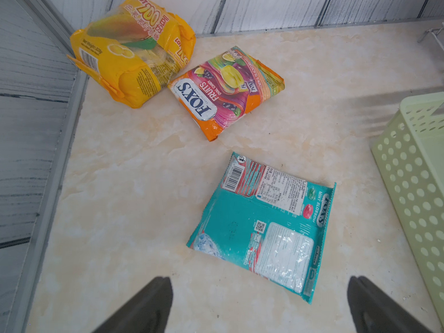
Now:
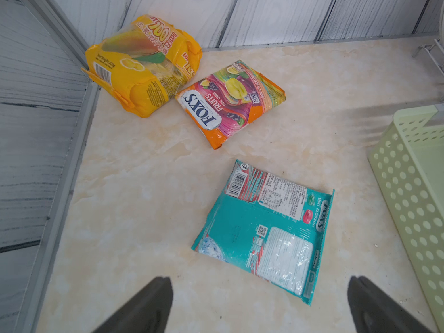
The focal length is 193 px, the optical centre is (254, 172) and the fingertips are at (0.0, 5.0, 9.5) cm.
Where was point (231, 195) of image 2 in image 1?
[228, 189]
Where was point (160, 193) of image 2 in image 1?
[153, 187]
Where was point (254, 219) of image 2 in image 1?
[252, 215]
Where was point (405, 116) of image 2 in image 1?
[413, 104]
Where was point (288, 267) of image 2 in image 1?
[288, 263]
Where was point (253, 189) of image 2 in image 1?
[251, 182]
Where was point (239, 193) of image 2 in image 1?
[236, 187]
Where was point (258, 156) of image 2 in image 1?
[255, 148]
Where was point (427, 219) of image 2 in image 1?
[434, 214]
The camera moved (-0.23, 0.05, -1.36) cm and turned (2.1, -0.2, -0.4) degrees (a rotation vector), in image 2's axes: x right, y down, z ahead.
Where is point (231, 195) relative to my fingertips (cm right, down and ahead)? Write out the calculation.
In image 1: (228, 189)
Lens distortion: small
Without the rotation = (228, 189) rotated by (-2.1, 0.2, 0.4) degrees = (228, 196)
Shift in x = 228 − 231 = -3 px, too small to triangulate
Depth ≈ 26.8 cm
Right of the camera ≈ -3.1 cm
Down from the camera ≈ 3.0 cm
From the fingertips = (right, down, depth) − fingertips = (-3.1, 3.0, 26.8) − (0.0, 5.0, 9.5) = (-3.1, -2.0, 17.3) cm
Between the fingers? no
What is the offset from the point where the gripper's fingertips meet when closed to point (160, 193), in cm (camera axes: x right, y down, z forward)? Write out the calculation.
In image 1: (153, 187)
Lens distortion: small
Without the rotation = (153, 187) rotated by (-2.1, 0.2, 0.4) degrees = (153, 193)
Shift in x = 153 − 160 = -7 px, too small to triangulate
Depth ≈ 28.7 cm
Right of the camera ≈ -14.0 cm
Down from the camera ≈ 2.9 cm
From the fingertips = (right, down, depth) − fingertips = (-14.0, 2.9, 28.7) − (0.0, 5.0, 9.5) = (-14.0, -2.1, 19.2) cm
Between the fingers? no
